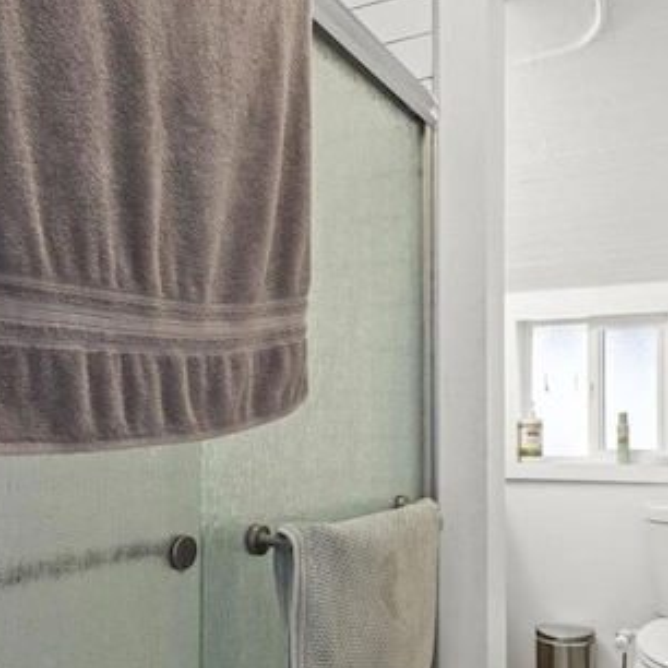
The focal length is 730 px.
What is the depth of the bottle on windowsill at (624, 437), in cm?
291.4
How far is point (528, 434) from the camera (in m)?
3.03
